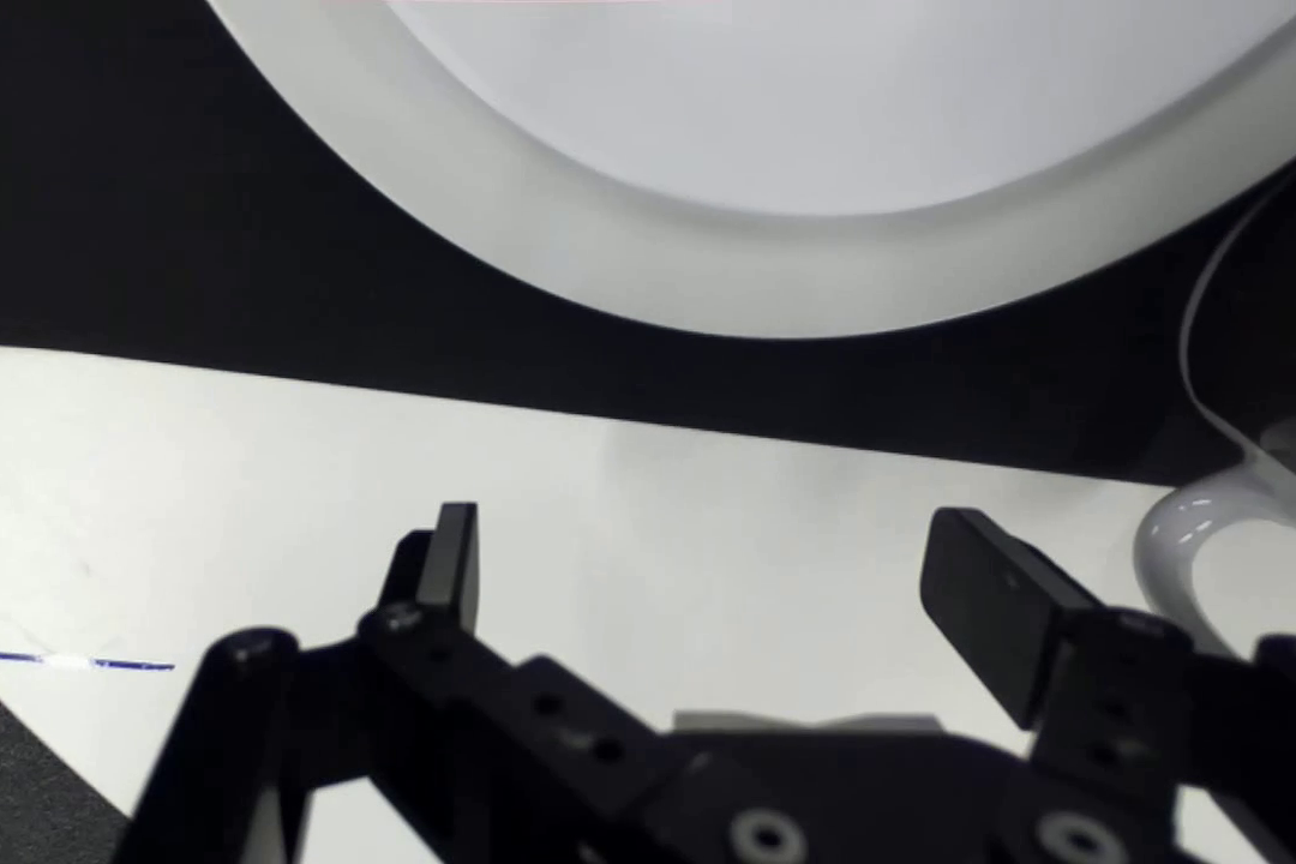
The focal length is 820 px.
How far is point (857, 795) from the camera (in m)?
0.08
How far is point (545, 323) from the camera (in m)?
0.19
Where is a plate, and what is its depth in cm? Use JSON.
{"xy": [766, 270], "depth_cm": 16.4}
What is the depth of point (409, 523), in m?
0.22
